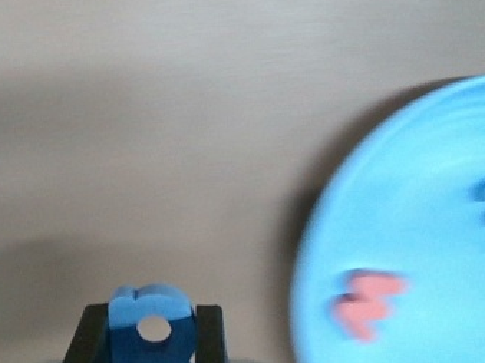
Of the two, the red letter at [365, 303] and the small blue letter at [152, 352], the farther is the red letter.
